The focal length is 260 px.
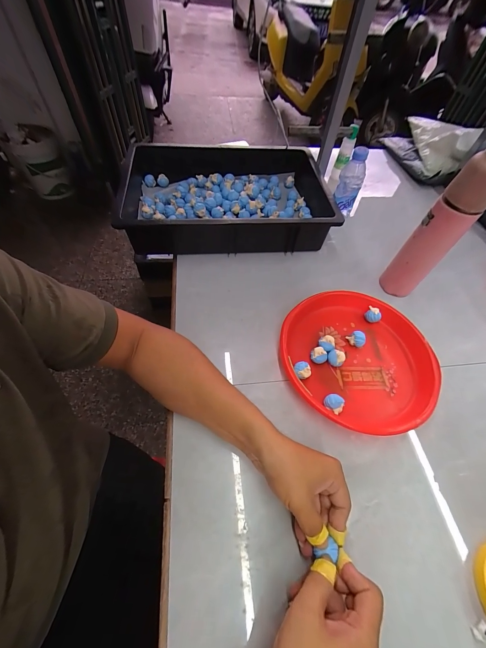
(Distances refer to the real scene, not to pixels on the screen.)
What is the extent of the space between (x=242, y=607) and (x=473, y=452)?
0.38 meters

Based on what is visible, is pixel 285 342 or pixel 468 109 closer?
pixel 285 342

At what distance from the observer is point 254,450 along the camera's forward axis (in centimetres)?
31.4

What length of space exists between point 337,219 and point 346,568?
535mm

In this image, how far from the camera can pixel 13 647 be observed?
0.28 metres

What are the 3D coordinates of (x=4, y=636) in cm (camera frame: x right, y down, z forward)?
(-24.2, 31.8, 26.7)

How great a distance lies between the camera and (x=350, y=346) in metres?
0.47

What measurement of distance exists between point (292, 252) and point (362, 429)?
38.8 centimetres

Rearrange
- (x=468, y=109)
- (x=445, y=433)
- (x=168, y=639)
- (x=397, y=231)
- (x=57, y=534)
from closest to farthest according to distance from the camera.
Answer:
(x=168, y=639)
(x=57, y=534)
(x=445, y=433)
(x=397, y=231)
(x=468, y=109)

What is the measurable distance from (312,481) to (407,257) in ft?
1.36

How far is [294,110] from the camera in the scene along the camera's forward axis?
2261mm

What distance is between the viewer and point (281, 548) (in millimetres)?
313

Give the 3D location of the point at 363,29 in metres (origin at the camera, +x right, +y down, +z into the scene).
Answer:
(0.221, -0.541, 0.483)

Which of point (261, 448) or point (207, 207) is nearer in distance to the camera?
point (261, 448)

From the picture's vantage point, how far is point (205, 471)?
0.35m

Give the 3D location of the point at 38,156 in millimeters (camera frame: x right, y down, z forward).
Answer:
(-1135, -930, 1455)

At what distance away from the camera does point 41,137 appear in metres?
1.43

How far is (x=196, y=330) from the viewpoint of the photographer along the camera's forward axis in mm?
481

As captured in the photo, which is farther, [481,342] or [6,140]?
[6,140]

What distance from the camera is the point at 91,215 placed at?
66.74 inches

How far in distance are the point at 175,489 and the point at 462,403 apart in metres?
0.47

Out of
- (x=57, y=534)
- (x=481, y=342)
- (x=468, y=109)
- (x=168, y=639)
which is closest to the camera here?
(x=168, y=639)

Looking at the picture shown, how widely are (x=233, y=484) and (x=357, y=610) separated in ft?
0.54
